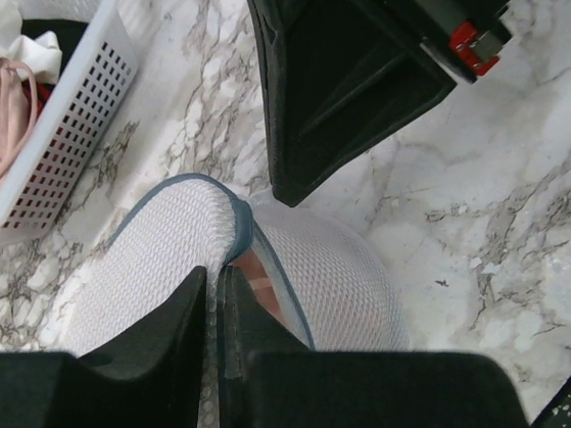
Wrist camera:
Seen from the camera, the surface at x=41, y=80 lies at a depth of 13.8 inches.
Between the surface at x=497, y=231 and the surface at x=385, y=89, the one lying at greater depth is the surface at x=497, y=231.
Measured from the camera, the surface at x=440, y=324 is 12.5 inches away.
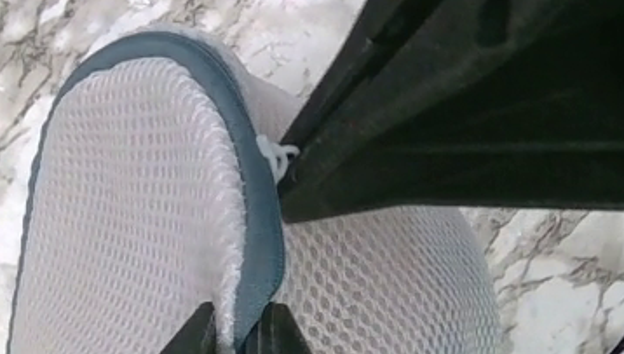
Seen from the camera, the surface at x=237, y=269 lies at a depth of 5.4 inches.
Between the surface at x=91, y=122 and the surface at x=560, y=326, the one lying at greater depth is the surface at x=560, y=326.
Measured from the camera, the surface at x=541, y=4 is 4.0 inches away.
